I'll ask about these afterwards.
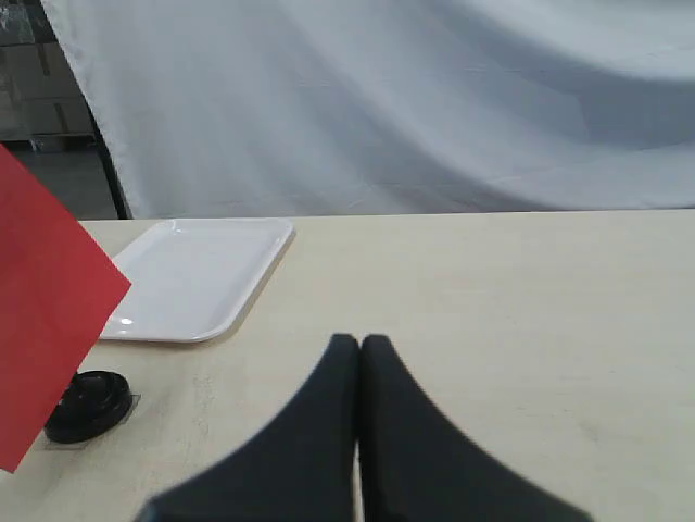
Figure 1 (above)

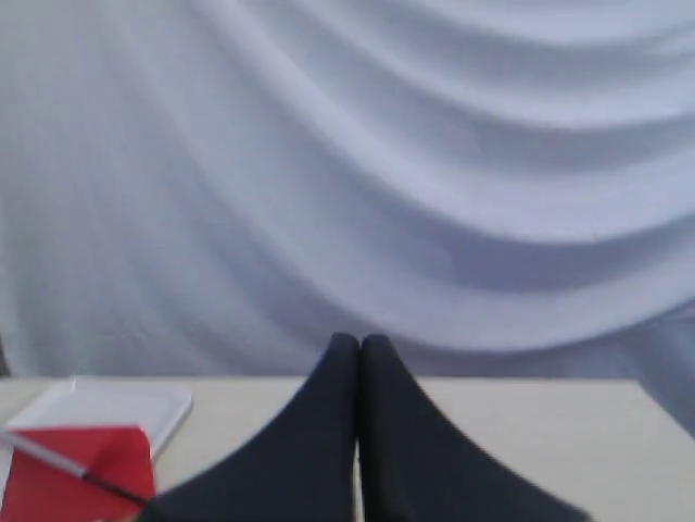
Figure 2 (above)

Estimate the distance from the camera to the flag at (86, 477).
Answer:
54.9 centimeters
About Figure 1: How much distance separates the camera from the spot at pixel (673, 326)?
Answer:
46.2 centimeters
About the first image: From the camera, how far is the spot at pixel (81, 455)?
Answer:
38.9 centimeters
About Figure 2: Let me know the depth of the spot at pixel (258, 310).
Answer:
132.0 centimeters
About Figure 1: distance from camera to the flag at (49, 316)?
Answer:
35.8 centimeters
